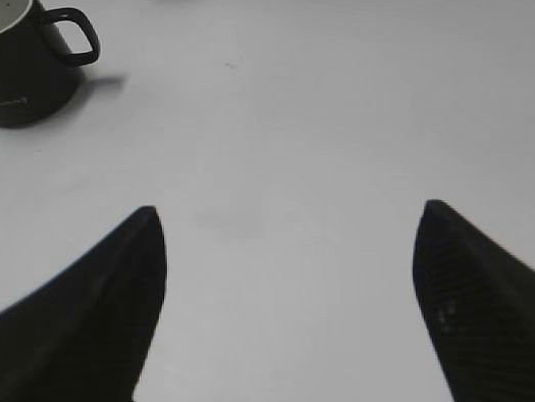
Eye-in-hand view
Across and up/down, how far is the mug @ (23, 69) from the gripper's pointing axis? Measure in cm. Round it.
You'd move 20 centimeters to the left and 4 centimeters down.
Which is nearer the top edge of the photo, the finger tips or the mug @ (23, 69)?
The mug @ (23, 69) is closer to the top edge than the finger tips.
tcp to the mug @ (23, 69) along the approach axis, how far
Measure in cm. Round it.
It's 28 centimeters.
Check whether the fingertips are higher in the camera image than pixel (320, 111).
No.
